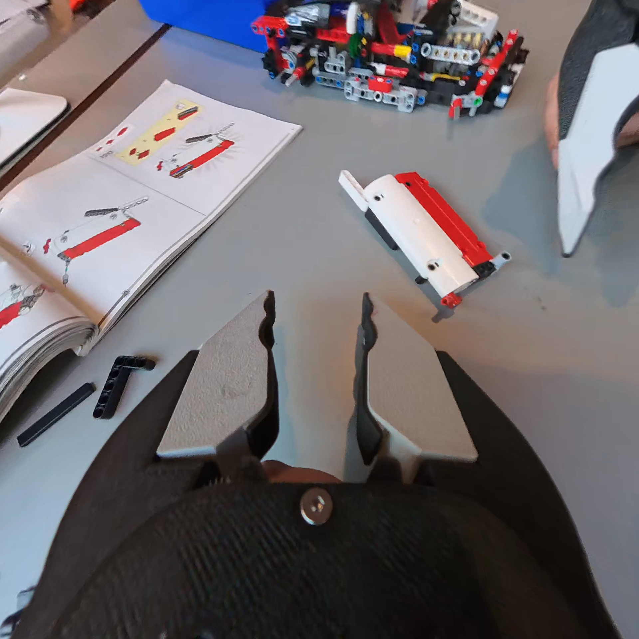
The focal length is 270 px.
Between the red-and-white assembly at (x=423, y=230) and pixel (x=371, y=46), the one closer to the camera is the red-and-white assembly at (x=423, y=230).
Between pixel (x=504, y=455) and pixel (x=152, y=246), the one closer to the camera is pixel (x=504, y=455).
The camera is separated from pixel (x=307, y=453) by 14.9cm.
Pixel (x=579, y=502) lies at roughly 12.7cm from the camera.
